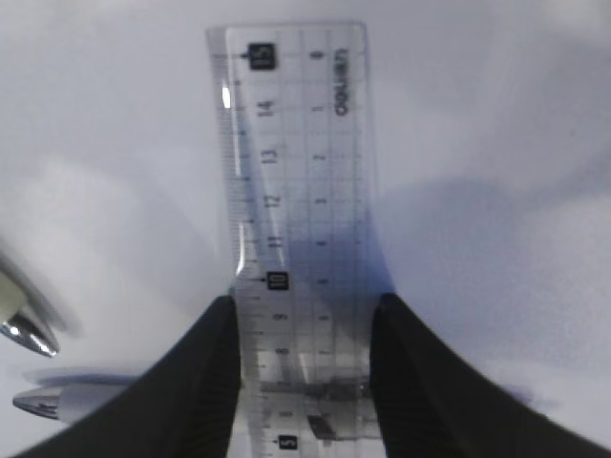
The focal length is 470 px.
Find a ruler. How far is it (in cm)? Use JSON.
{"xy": [291, 81], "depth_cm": 9.3}
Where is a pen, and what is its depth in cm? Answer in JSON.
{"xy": [69, 403], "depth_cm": 13.7}
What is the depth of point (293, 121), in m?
0.097
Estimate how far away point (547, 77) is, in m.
0.089
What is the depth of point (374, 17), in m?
0.086
